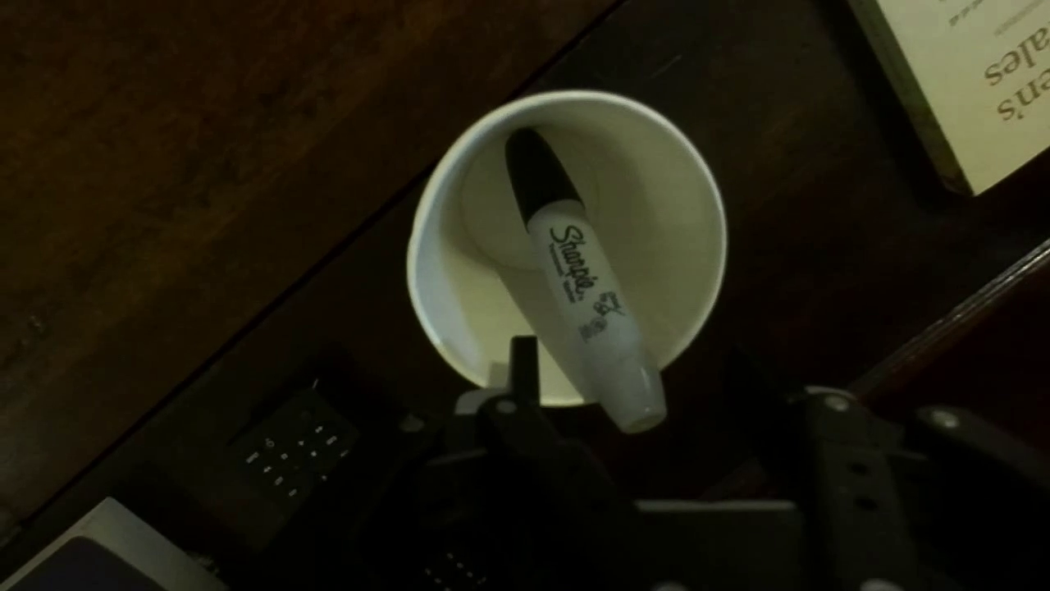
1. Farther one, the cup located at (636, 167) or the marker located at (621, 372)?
the cup
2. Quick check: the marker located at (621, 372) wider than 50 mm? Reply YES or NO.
NO
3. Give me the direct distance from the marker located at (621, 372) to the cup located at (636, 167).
around 7.5 cm
